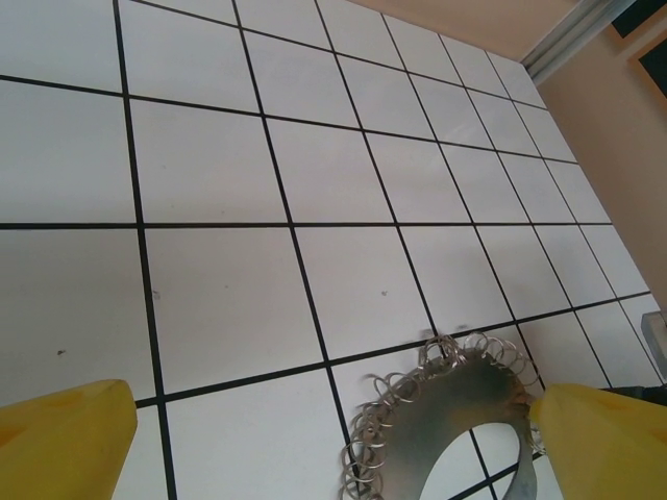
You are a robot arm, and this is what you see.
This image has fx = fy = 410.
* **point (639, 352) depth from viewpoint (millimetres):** 448
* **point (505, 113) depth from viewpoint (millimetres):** 554
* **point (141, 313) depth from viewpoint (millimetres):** 221
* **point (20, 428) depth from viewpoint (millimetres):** 70
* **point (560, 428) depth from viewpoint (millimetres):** 87
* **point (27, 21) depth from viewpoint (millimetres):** 266
